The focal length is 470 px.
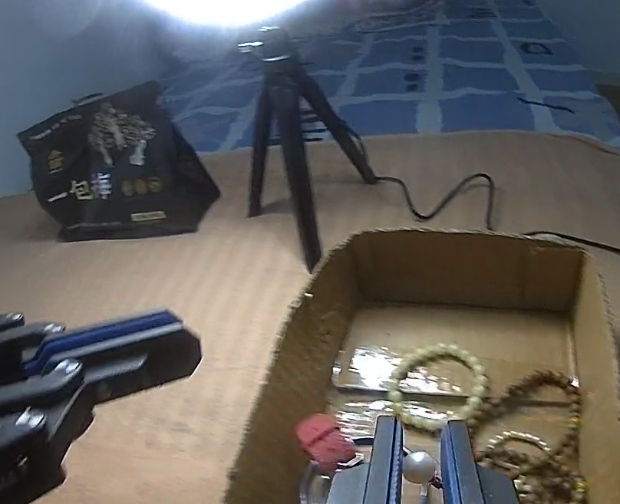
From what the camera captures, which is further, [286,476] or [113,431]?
[113,431]

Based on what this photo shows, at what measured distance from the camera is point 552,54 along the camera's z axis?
2.501 feet

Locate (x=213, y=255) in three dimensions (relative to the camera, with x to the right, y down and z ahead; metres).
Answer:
(-0.092, 0.002, 0.446)

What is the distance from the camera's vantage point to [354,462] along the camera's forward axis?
0.196 metres

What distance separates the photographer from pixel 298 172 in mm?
383

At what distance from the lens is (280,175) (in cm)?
53.2

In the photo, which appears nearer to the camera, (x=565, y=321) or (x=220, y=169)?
(x=565, y=321)

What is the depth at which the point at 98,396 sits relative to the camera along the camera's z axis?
0.125m

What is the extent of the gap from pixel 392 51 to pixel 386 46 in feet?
0.149

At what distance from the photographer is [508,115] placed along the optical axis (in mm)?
566

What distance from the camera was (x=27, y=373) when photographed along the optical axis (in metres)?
0.134

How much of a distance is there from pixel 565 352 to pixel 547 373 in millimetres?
26

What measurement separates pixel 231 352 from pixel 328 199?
19.5cm

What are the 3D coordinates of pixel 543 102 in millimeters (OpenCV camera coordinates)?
(317, -222, 585)

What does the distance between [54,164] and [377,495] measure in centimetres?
55.7

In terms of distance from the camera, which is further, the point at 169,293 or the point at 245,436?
the point at 169,293

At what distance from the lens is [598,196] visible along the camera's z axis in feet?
1.276

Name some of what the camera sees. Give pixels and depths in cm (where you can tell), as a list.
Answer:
- pearl bead (420, 469)
- black tripod (287, 157): 38.0 cm
- black bag (118, 166): 48.1 cm
- trailing black cable (440, 209)
- bed (486, 68): 72.7 cm
- open cardboard box (597, 388): 20.8 cm
